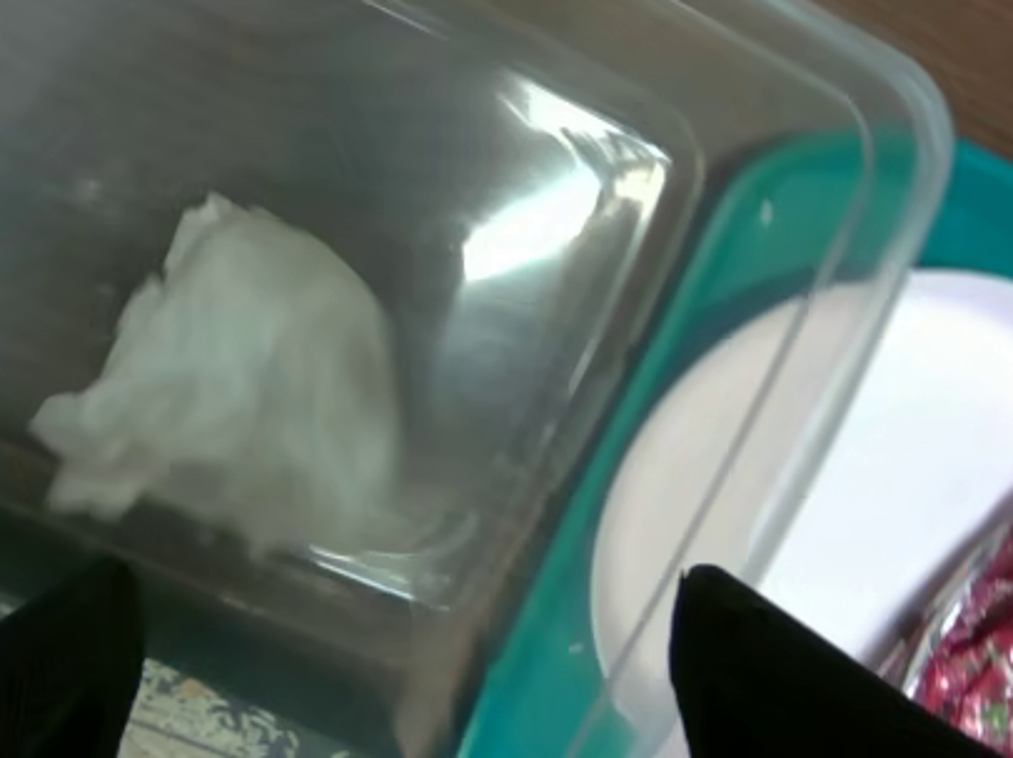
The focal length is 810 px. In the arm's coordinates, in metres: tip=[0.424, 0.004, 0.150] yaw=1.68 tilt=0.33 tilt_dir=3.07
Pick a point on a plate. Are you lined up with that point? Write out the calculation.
Plate: at (1004, 397)
Spot straight below the gripper: (376, 357)
Offset right in the image ≈ 0.197 m
Offset up in the image ≈ -0.013 m
Image right, in the arm's axes = (cos(yaw), sin(yaw)) = (cos(1.68), sin(1.68)) = (-0.109, 0.994)
Image up, in the arm's axes = (-sin(yaw), cos(yaw)) = (-0.994, -0.109)
Move = offset right * image right + offset up * image up = 0.197 * (-0.109, 0.994) + (-0.013) * (-0.994, -0.109) = (-0.009, 0.197) m
Goal = tip + move = (0.424, 0.004) + (-0.009, 0.197) = (0.415, 0.201) m
Distance to move = sqrt((-0.009)^2 + 0.197^2) = 0.197 m
Lined up (within 0.02 m)? 0.197 >= 0.02, so no
